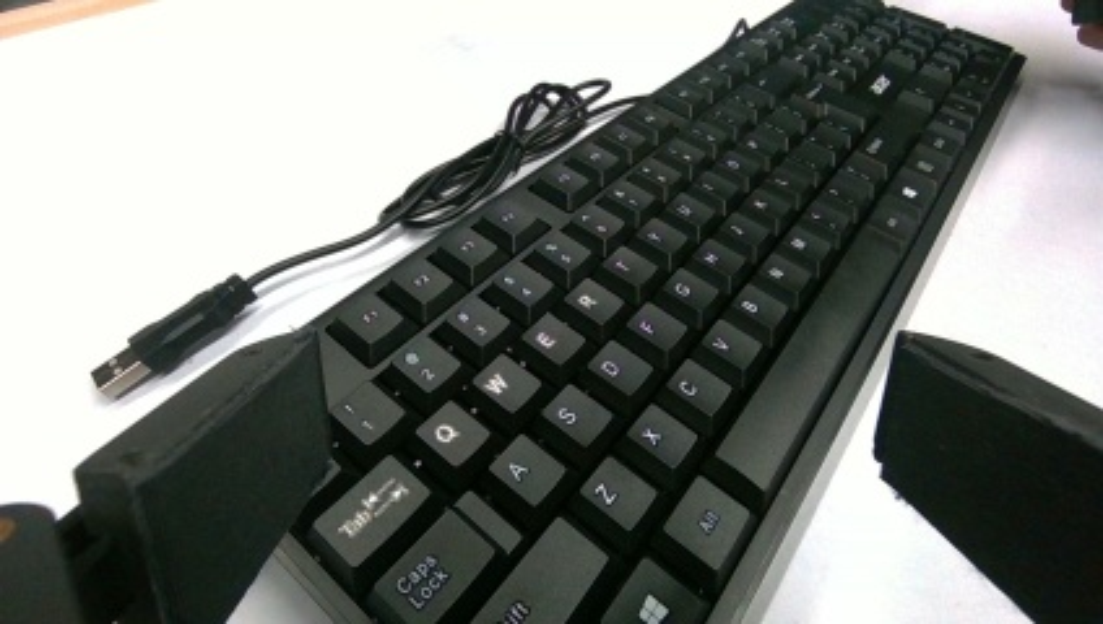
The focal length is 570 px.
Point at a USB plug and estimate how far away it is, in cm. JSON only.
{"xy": [170, 339], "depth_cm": 15.8}
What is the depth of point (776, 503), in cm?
13.4
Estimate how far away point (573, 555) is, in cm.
11.9
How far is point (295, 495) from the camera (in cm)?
8.1
